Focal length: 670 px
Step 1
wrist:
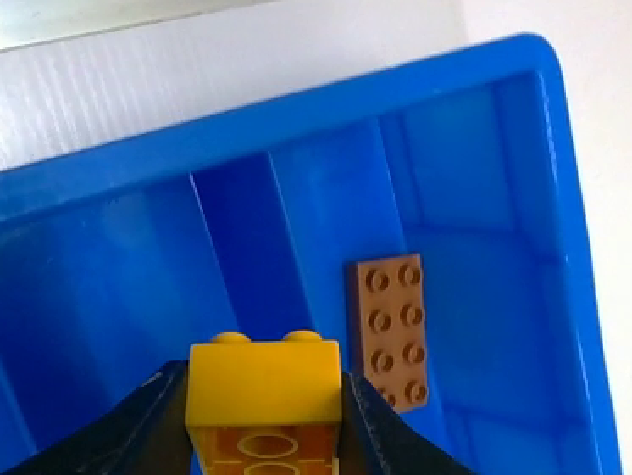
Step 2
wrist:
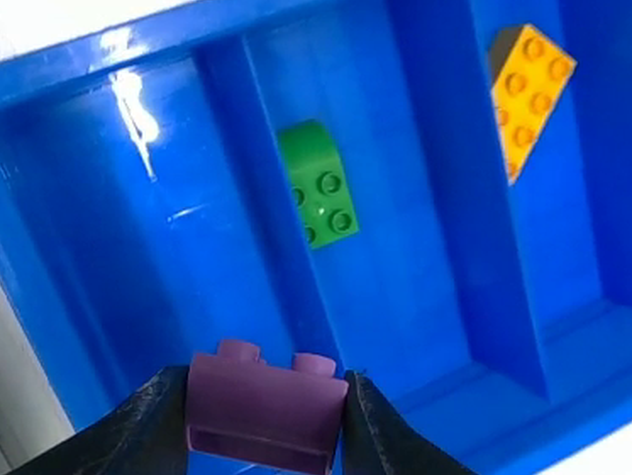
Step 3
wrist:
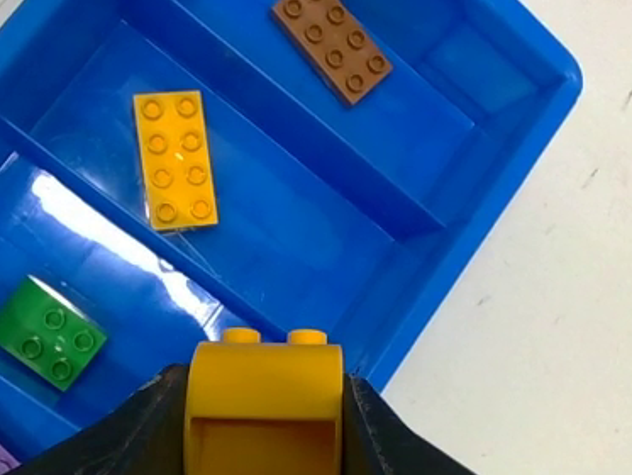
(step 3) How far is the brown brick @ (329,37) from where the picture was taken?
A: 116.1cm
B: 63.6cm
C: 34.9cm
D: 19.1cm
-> C: 34.9cm
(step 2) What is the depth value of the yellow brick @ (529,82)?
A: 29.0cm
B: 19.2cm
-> A: 29.0cm
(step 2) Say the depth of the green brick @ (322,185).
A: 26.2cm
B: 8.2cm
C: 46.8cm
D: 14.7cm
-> A: 26.2cm
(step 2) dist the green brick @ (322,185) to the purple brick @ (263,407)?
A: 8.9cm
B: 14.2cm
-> B: 14.2cm
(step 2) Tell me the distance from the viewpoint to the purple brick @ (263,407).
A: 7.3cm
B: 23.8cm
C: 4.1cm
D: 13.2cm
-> D: 13.2cm
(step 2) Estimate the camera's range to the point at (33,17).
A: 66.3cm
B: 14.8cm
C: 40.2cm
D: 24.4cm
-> D: 24.4cm
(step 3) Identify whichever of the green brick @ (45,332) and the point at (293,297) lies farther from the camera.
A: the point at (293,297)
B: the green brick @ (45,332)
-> A: the point at (293,297)
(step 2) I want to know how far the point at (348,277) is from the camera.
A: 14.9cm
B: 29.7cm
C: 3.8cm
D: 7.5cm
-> B: 29.7cm
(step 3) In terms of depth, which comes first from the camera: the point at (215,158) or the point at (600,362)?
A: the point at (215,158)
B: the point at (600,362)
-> A: the point at (215,158)
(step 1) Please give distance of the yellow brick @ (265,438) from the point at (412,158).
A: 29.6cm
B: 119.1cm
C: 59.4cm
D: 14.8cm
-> D: 14.8cm
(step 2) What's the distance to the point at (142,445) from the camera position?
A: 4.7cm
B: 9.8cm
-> B: 9.8cm
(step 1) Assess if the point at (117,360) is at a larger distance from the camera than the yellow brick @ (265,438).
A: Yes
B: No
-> A: Yes
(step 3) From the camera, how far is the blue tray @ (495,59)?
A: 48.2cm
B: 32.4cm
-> B: 32.4cm
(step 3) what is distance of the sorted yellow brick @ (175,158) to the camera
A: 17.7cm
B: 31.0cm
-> B: 31.0cm
